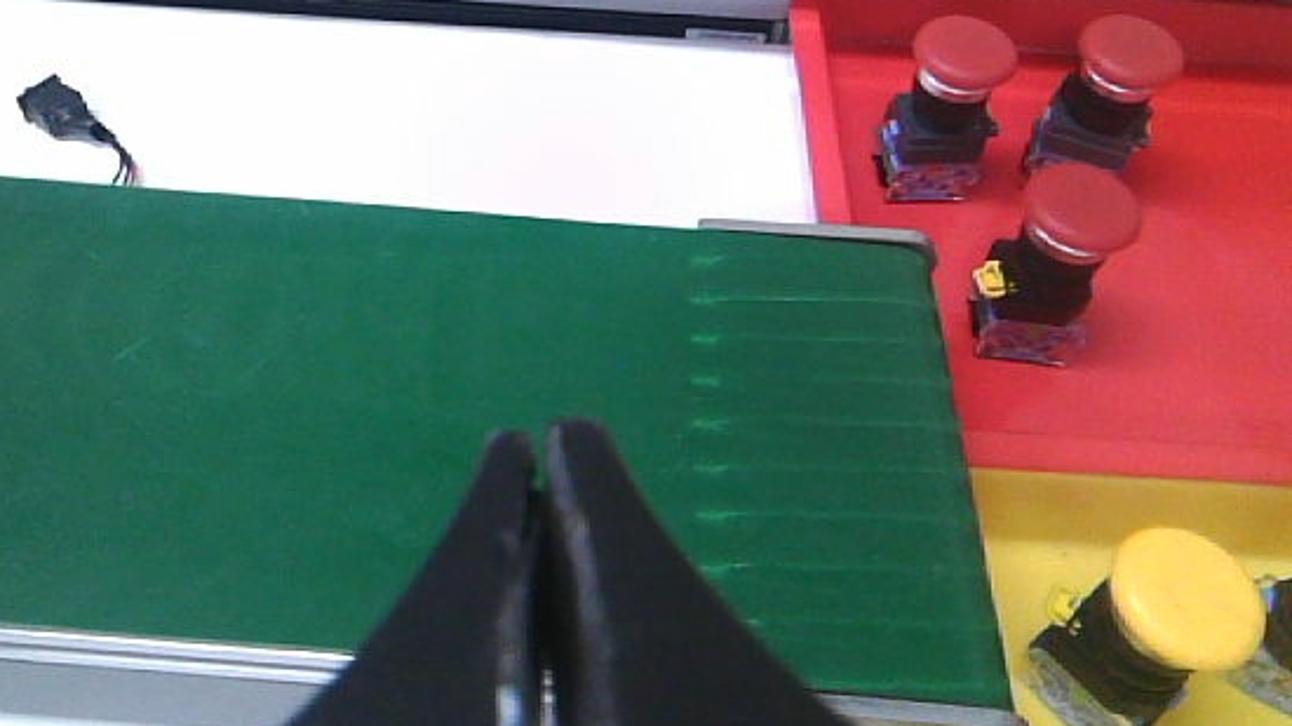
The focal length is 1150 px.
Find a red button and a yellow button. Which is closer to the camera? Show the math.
Red button: at (1081, 205), depth ≈ 39.0 cm
Yellow button: at (1189, 609), depth ≈ 30.1 cm
Depths: 30.1 < 39.0
Answer: yellow button
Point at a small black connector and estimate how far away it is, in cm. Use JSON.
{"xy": [52, 104], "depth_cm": 49.6}
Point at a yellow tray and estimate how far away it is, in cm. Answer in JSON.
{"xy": [1053, 527], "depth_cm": 38.7}
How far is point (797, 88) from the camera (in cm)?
53.4
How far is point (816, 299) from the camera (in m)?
0.371
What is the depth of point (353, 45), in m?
0.544
